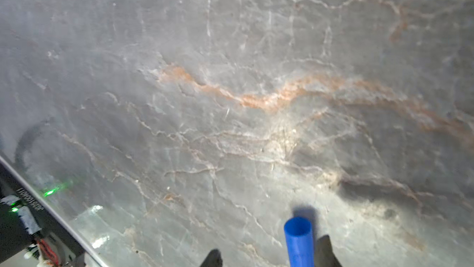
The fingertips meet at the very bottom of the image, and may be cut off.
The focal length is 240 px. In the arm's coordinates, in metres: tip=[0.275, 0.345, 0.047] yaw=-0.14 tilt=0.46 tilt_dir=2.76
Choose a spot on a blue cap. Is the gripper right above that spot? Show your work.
Blue cap: at (298, 227)
Spot straight below the gripper: (296, 207)
Error right in the image ≈ 0.004 m
Error up in the image ≈ -0.006 m
Image right, in the arm's axes = (cos(yaw), sin(yaw)) = (cos(-0.14), sin(-0.14)) = (0.990, -0.140)
Image up, in the arm's axes = (-sin(yaw), cos(yaw)) = (0.140, 0.990)
Move = error right × image right + error up × image up = 0.004 × (0.990, -0.140) + (-0.006) × (0.140, 0.990) = (0.003, -0.006) m
Target = tip + move = (0.275, 0.345) + (0.003, -0.006) = (0.278, 0.339) m
Length of the move = √(0.003² + (-0.006)²) = 0.007 m
Lined up (within 0.02 m)? 0.007 < 0.02, so yes
